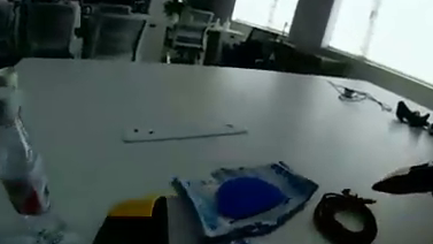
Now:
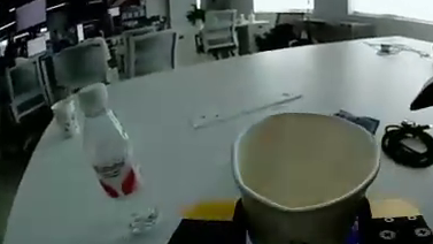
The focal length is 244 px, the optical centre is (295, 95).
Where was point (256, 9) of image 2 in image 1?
[234, 18]
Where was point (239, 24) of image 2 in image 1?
[212, 28]
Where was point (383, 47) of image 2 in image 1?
[346, 91]
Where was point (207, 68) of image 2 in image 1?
[163, 71]
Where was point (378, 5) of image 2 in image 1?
[354, 45]
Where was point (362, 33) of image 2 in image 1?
[329, 70]
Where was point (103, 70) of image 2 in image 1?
[69, 37]
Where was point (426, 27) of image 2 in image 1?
[396, 78]
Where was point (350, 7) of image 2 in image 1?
[325, 40]
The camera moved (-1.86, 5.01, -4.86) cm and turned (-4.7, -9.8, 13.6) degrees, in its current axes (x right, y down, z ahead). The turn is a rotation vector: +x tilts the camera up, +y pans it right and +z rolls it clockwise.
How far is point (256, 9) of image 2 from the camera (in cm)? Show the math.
Same point in image 1: (234, 18)
Lens distortion: too large to triangulate
Estimated depth ≈ 447.9 cm
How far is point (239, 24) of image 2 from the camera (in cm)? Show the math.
Same point in image 1: (212, 28)
Lens distortion: too large to triangulate
Estimated depth ≈ 339.5 cm
